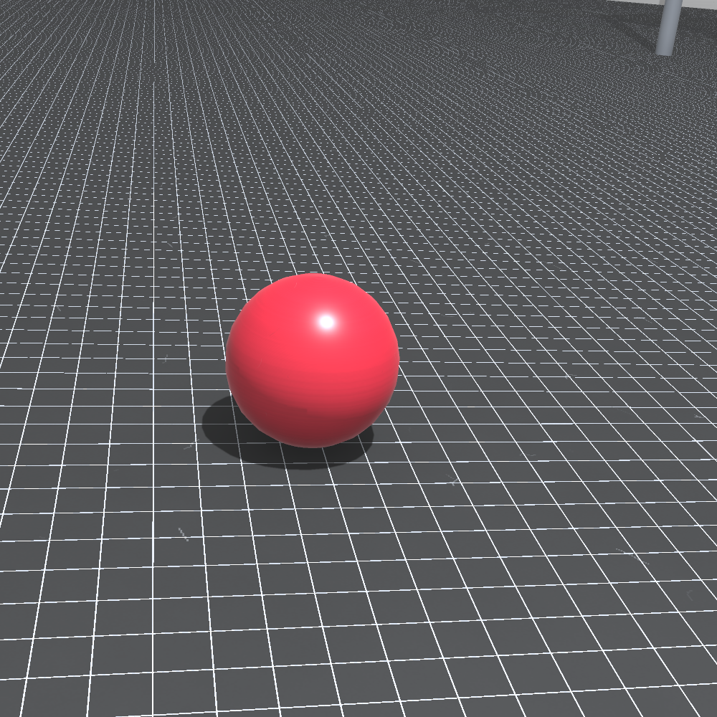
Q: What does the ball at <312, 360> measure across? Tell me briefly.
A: 5.4 cm
